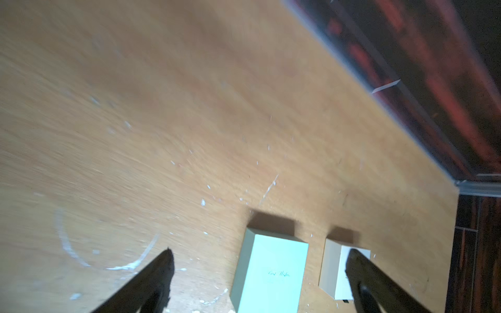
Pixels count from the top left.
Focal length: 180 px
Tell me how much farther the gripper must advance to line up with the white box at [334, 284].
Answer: ~10.6 centimeters
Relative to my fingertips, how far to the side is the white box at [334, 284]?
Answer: 13.5 centimeters right
